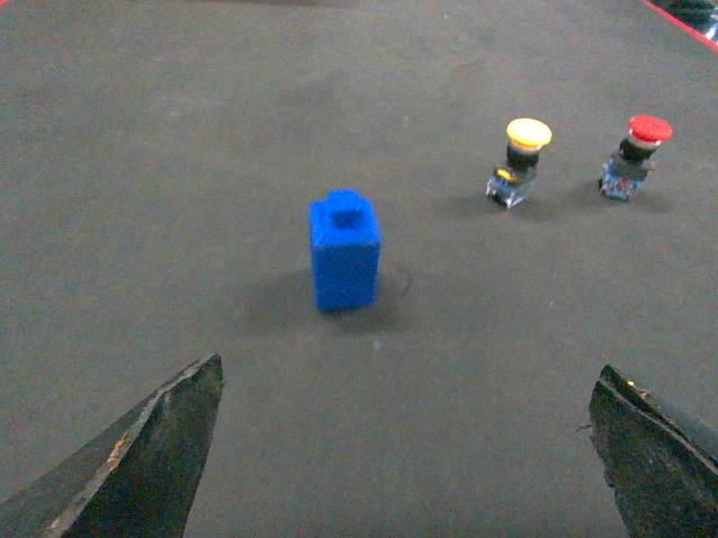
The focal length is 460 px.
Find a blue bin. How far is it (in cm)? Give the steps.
Pixel: (344, 235)
Endpoints: (311, 251), (379, 247)
Apparent span = sqrt((379 - 311)**2 + (251 - 247)**2) = 68 px
Physical span ~ 4.6 cm
Distance = focal length * physical span / apparent span = 460 * 4.6 / 68 = 31.1 cm
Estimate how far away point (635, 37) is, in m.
0.881
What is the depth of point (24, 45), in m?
0.663
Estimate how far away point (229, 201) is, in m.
0.441
